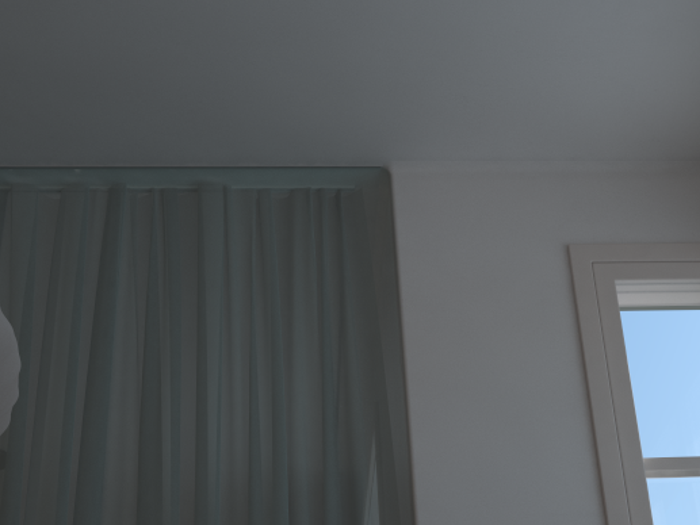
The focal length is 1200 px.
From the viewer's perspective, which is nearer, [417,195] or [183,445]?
[183,445]

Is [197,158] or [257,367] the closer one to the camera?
[257,367]

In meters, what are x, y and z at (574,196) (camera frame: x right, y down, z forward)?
(0.60, -0.18, 3.25)

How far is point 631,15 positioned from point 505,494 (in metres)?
1.15

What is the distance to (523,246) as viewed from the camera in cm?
316

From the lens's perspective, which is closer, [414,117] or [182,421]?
[182,421]

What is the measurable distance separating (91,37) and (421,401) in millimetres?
1125

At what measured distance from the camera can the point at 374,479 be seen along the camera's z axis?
2776 mm

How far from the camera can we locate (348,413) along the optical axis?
2872 mm

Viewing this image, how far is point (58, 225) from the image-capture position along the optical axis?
10.3 feet

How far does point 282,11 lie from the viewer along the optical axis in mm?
2819

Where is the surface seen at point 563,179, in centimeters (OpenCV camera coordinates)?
(58, -22, 329)

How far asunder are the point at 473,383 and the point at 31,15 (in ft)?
4.28

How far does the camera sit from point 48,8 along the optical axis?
280 centimetres

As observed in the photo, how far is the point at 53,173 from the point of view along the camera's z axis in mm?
3234

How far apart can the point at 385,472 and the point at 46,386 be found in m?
0.83

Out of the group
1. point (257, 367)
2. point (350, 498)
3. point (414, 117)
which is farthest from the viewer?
point (414, 117)

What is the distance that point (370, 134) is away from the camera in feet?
10.4

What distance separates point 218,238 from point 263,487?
2.31 ft

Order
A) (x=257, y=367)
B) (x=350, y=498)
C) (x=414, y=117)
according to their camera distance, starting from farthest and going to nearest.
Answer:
1. (x=414, y=117)
2. (x=257, y=367)
3. (x=350, y=498)

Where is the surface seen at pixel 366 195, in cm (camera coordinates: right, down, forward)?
(4, -17, 323)

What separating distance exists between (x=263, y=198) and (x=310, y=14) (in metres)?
0.56

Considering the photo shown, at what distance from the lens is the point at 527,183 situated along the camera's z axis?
129 inches
